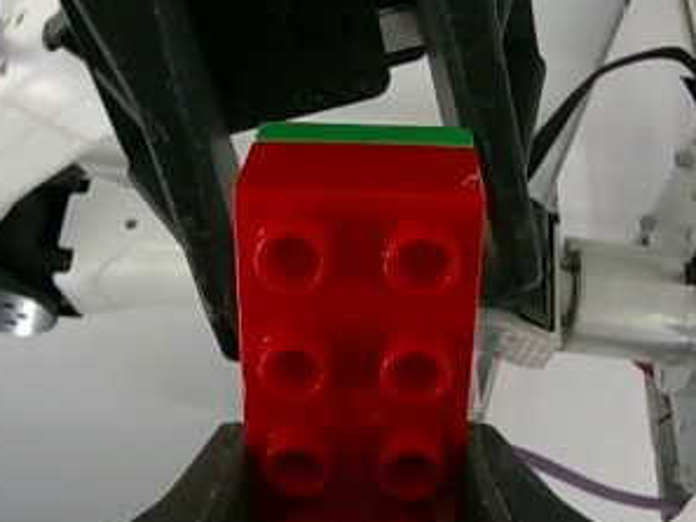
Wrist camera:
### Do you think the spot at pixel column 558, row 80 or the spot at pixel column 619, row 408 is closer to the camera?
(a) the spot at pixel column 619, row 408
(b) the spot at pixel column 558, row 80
a

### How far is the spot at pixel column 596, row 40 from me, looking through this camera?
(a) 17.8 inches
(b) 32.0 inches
b

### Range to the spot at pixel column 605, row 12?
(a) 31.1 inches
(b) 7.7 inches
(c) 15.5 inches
a

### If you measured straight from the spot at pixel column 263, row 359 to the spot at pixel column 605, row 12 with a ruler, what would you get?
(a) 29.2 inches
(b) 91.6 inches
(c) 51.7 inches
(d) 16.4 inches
a

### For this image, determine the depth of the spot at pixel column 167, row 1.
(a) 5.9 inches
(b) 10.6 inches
a

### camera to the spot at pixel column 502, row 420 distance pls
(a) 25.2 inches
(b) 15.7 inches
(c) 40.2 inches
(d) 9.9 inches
c

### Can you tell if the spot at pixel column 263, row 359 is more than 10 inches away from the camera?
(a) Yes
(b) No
b

